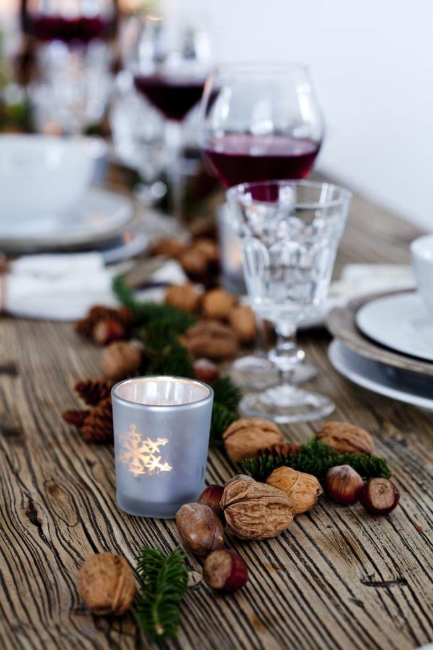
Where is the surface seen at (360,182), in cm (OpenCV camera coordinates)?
(37, -37, 225)

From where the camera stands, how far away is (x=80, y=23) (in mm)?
2180

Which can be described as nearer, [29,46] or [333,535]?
[333,535]

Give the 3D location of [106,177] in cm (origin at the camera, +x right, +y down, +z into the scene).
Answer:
(-27, -36, 212)

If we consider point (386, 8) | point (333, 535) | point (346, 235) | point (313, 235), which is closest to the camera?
point (333, 535)

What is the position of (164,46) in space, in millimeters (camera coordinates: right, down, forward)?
(-95, -511, 1606)

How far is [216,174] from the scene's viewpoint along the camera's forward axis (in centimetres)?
109

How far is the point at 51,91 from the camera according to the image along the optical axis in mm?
2289

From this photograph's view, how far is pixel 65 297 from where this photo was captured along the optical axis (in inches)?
46.0

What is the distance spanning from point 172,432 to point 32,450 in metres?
0.20

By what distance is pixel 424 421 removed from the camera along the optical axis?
2.75ft

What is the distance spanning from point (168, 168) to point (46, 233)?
602 millimetres

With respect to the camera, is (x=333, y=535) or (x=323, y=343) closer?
(x=333, y=535)

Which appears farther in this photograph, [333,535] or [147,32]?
[147,32]

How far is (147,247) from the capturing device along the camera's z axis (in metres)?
1.41

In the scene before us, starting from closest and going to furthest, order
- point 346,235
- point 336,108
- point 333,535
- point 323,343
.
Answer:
1. point 333,535
2. point 323,343
3. point 346,235
4. point 336,108

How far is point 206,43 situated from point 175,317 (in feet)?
2.52

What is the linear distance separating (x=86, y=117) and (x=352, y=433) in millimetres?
1753

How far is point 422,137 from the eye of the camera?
1.87 meters

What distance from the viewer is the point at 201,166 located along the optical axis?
73.2 inches

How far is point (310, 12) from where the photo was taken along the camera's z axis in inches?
92.0

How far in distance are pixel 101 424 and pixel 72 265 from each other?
0.48 meters

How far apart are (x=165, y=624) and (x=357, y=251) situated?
989 millimetres
